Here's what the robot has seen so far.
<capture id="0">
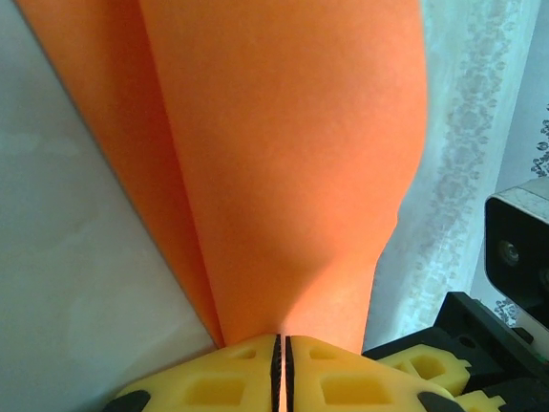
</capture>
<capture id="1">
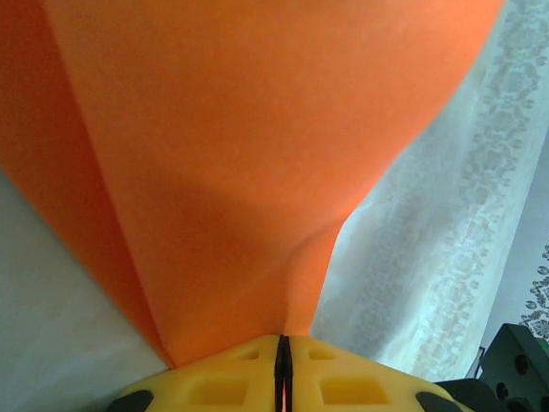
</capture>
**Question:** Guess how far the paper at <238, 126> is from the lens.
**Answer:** 65 mm.

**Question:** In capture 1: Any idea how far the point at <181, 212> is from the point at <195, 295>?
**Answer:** 17 mm.

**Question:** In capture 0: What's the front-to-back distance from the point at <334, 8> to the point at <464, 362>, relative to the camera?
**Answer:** 66 mm.

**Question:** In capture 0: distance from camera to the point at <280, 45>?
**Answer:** 66 mm.

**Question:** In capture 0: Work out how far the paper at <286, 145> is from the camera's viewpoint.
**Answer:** 75 mm.

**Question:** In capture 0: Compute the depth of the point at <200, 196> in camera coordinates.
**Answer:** 68 mm.

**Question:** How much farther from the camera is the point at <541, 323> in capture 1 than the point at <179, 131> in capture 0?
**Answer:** 495 mm.

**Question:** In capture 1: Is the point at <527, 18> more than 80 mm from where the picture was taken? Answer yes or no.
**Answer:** Yes.

